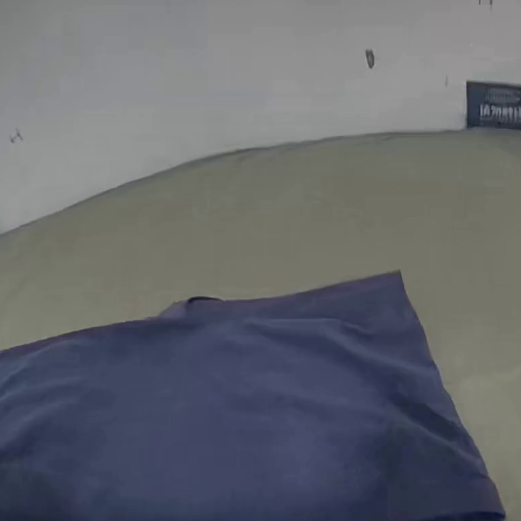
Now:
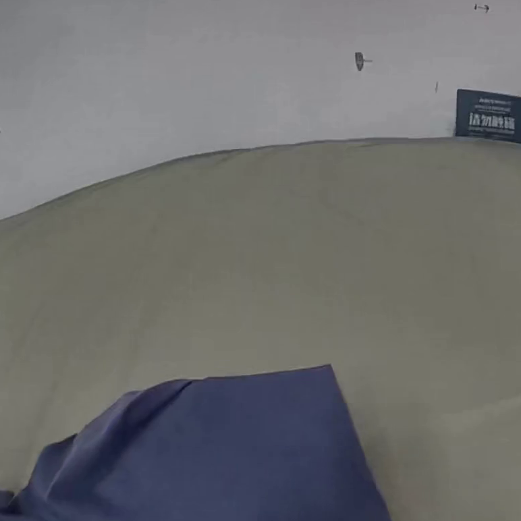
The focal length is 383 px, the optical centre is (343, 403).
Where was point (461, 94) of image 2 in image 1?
[471, 86]
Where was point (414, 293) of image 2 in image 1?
[425, 279]
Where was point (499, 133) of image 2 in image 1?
[510, 122]
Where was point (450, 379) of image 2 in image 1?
[457, 354]
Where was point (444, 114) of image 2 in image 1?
[455, 106]
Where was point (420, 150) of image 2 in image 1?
[433, 143]
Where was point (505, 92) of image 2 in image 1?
[513, 83]
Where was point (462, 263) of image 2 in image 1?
[470, 251]
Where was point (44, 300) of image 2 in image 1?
[83, 296]
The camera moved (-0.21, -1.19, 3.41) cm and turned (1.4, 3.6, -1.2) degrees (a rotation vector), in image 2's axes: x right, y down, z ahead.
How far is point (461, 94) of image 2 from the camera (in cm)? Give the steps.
Match in image 1: (471, 86)
Lens distortion: too large to triangulate
Depth by eye ~ 66.2 cm
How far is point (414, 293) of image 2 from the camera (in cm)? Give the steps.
Match in image 1: (425, 279)
Lens distortion: too large to triangulate
Depth by eye ~ 28.8 cm
